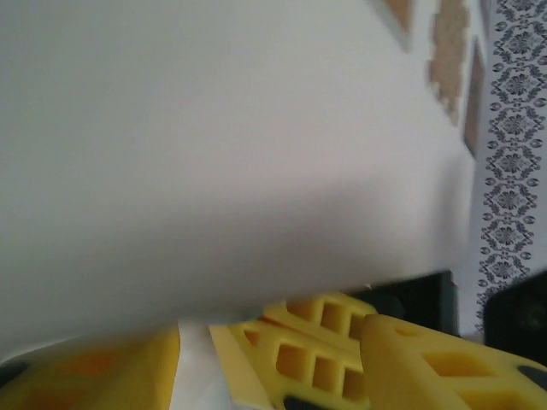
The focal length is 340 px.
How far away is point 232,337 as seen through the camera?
0.11m

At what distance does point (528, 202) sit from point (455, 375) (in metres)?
0.59

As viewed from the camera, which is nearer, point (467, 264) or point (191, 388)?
point (191, 388)

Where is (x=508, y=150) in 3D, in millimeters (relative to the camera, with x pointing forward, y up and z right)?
(529, 91, 382)

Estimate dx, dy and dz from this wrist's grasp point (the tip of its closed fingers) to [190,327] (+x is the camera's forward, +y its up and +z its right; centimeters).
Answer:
(4.6, -1.6, -3.3)

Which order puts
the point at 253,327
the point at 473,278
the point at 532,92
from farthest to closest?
the point at 473,278, the point at 532,92, the point at 253,327

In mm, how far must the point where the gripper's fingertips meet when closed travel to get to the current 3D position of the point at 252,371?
25

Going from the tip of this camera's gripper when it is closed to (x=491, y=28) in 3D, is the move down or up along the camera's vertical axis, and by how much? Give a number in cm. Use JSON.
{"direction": "up", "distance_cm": 31.3}

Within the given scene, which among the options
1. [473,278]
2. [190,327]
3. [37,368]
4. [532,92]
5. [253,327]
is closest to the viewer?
[37,368]

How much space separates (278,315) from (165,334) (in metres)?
0.05

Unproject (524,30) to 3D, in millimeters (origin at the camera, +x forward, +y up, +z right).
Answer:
(495, 264, 381)

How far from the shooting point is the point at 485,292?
0.58m

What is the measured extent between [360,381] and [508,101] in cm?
57.8

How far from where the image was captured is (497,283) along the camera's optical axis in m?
0.57

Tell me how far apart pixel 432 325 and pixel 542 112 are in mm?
538

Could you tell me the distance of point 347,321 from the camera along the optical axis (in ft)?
0.40

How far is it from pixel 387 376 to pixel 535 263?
0.61 meters

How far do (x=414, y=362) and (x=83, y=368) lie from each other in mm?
64

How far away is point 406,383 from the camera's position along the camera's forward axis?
0.216 ft

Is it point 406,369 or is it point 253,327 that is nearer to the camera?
point 406,369

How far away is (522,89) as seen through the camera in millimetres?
507

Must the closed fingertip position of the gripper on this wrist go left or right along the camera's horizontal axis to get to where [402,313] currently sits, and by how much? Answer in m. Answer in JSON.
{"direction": "right", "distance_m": 0.052}

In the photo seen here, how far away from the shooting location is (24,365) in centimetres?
6.3

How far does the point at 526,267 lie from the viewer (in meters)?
0.54

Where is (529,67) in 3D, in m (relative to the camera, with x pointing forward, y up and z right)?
(0.498, 0.211, 0.392)

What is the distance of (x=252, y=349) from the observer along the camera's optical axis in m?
0.11
